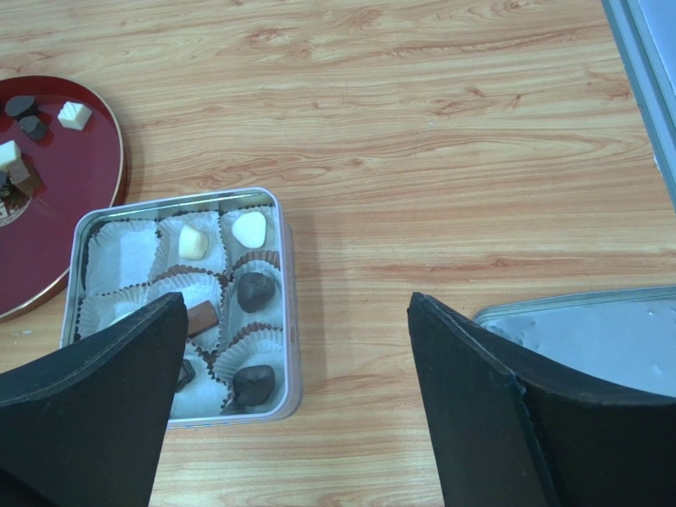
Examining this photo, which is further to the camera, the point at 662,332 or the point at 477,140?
the point at 477,140

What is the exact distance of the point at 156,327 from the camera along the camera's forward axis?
116 millimetres

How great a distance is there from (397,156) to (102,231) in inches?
11.17

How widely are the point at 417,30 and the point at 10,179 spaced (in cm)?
46.4

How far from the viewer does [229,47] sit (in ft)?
1.688

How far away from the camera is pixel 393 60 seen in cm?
48.8

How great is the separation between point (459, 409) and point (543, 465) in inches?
1.36

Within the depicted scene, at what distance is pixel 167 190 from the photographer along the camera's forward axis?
17.64 inches

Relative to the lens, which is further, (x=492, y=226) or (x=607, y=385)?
(x=492, y=226)

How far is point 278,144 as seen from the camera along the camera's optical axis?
0.458m

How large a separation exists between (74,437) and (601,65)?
0.538 metres

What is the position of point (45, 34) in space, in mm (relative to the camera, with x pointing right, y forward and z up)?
(-381, 553, 286)

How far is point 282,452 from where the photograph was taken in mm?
350

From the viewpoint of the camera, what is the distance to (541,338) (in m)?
0.369

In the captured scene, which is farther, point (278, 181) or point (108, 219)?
point (278, 181)

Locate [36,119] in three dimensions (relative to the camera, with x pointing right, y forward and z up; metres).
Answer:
(-0.337, 0.475, 0.150)

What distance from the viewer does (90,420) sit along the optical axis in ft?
0.261
